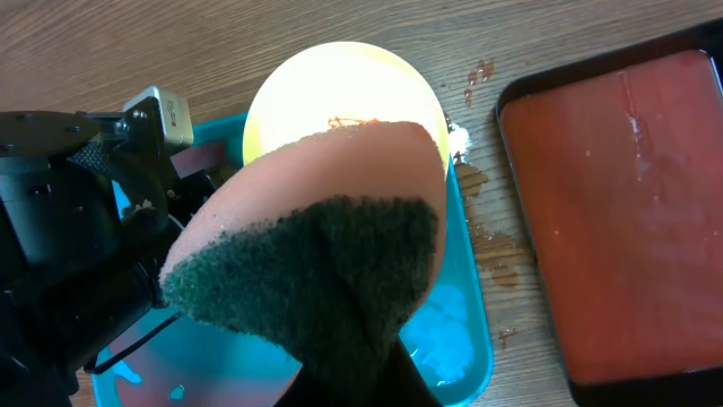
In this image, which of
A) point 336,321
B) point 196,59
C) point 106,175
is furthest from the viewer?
point 196,59

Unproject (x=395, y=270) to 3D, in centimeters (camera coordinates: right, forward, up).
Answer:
(0.7, 6.8, -1.3)

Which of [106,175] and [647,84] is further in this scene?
[647,84]

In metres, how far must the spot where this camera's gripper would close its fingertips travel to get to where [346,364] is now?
0.030

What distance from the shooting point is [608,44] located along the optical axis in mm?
306

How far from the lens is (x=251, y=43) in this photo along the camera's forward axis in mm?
369

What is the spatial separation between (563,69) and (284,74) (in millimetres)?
235

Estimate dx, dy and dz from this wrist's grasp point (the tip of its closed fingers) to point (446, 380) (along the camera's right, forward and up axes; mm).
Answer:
(81, 237, -127)

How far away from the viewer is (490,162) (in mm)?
325

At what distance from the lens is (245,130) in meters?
0.330

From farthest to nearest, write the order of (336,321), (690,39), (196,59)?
(196,59)
(690,39)
(336,321)

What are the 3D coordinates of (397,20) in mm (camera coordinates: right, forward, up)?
(36, 340, 169)

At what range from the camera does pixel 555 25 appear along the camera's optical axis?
1.031 ft

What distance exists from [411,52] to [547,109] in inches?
5.09

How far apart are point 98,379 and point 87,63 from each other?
1.142 feet

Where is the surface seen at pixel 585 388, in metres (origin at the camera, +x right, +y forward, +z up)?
(0.194, 0.309, -0.159)

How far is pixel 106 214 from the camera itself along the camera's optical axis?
0.550 ft

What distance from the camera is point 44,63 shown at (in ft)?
1.370

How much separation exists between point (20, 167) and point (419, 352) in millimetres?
310

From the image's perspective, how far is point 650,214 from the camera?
298 mm

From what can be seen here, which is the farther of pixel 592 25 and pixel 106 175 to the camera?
pixel 592 25

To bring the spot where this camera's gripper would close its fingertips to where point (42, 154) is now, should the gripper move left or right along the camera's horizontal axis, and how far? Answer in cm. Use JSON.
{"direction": "left", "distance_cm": 12.1}

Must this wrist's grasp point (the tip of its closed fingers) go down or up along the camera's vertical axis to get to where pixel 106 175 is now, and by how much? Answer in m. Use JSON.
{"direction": "up", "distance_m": 0.047}

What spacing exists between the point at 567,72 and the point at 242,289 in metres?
0.329

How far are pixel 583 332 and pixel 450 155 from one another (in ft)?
0.619

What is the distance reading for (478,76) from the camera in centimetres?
32.6
